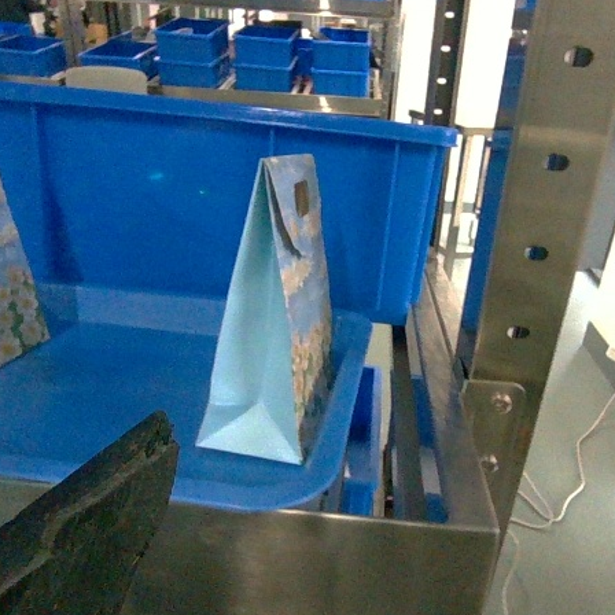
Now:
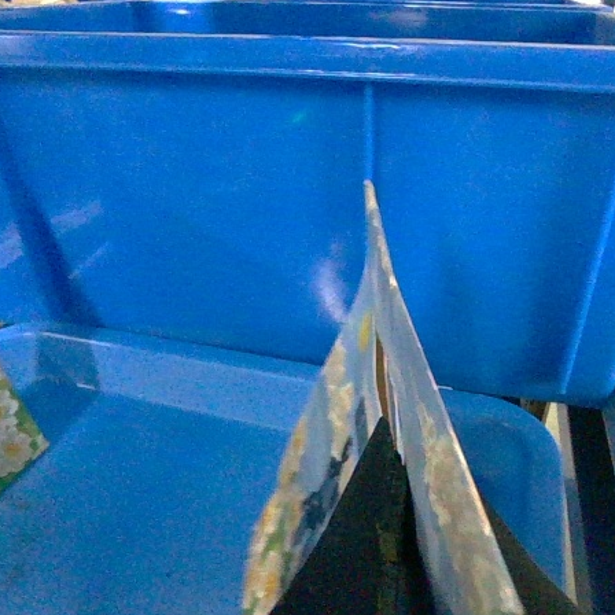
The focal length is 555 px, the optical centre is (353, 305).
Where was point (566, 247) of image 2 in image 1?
[372, 219]
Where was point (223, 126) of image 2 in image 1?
[190, 147]
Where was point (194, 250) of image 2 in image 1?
[161, 222]
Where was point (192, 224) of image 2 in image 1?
[163, 205]
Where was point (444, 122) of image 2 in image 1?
[309, 150]
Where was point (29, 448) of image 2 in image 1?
[40, 333]
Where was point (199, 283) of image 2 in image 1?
[161, 244]
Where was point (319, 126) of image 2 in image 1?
[245, 149]
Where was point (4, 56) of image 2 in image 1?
[64, 100]
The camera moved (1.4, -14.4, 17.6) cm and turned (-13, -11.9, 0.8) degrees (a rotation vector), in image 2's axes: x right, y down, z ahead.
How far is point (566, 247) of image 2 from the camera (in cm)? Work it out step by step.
Match in image 1: (372, 219)
Lens distortion: small
With the camera's turn undone = (372, 219) rotated by (13, 11.9, -0.8) degrees = (493, 76)
Parallax in y = 76 - 247 = -171 px
Pixels from centre = 76 - 305 = -229 px
Depth = (focal length * move down - pixels from centre * move ahead) / parallax = (555 * (-14.4) - (-229) * 17.6) / (-171) = (-7992 - (-4030.4)) / (-171) = -3961.6 / (-171) = 23.2 cm
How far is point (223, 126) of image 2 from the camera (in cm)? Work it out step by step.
Match in image 1: (190, 147)
Lens distortion: small
With the camera's turn undone = (190, 147) rotated by (13, 11.9, -0.8) degrees = (297, 10)
Parallax in y = 10 - 126 = -116 px
Pixels from centre = 10 - 305 = -295 px
Depth = (focal length * move down - pixels from centre * move ahead) / parallax = (555 * (-14.4) - (-295) * 17.6) / (-116) = (-7992 - (-5192)) / (-116) = -2800 / (-116) = 24.1 cm
